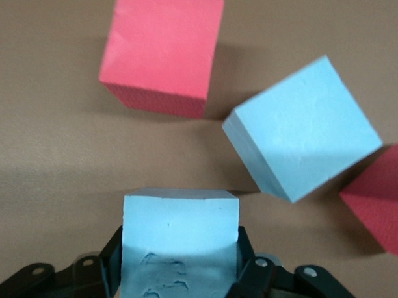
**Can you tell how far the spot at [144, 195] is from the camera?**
0.14 m

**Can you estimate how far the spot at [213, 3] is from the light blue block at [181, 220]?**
0.12 m

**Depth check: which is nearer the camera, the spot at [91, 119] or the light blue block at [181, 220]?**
the light blue block at [181, 220]

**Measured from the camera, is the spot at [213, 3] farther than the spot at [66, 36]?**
no

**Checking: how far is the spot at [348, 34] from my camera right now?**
0.20 m

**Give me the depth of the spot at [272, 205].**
0.19 m

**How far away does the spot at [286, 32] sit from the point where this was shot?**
0.20 m

